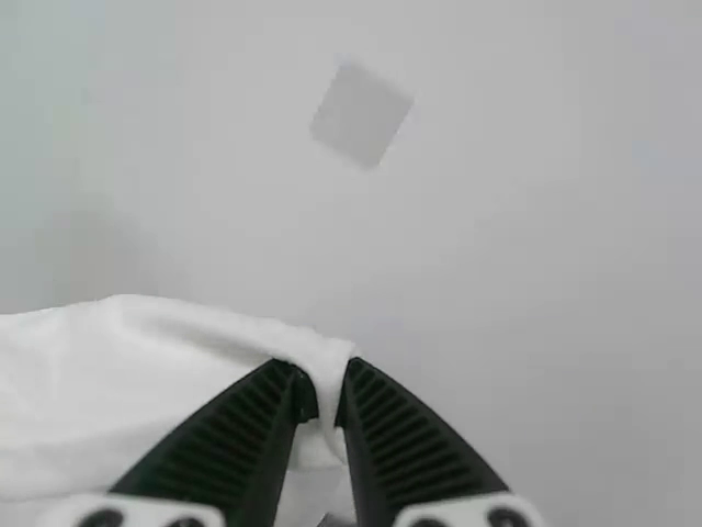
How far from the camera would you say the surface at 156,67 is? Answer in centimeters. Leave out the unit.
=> 35.5
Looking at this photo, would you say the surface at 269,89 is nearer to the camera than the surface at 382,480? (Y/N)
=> N
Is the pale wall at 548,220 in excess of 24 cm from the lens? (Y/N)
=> Y
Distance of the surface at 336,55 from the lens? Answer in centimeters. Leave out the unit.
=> 34.7
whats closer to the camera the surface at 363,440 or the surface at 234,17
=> surface at 363,440
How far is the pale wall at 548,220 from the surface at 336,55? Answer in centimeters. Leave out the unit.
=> 20.2
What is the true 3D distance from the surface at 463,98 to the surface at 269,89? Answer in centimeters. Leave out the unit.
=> 14.0
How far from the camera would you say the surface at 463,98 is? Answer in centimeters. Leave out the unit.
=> 35.4
